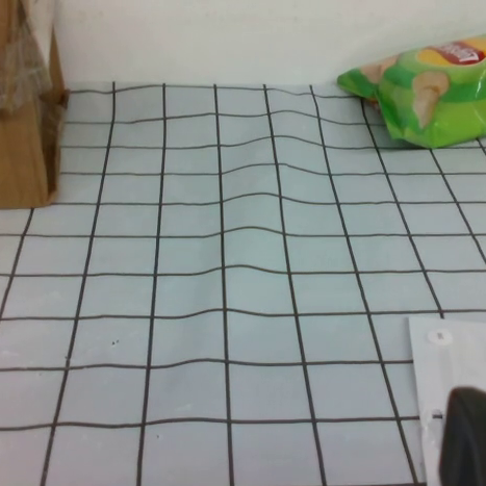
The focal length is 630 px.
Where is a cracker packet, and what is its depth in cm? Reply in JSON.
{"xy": [454, 93], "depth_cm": 55.0}
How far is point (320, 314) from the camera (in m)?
0.42
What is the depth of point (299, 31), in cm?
59.5
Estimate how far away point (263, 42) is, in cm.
59.7
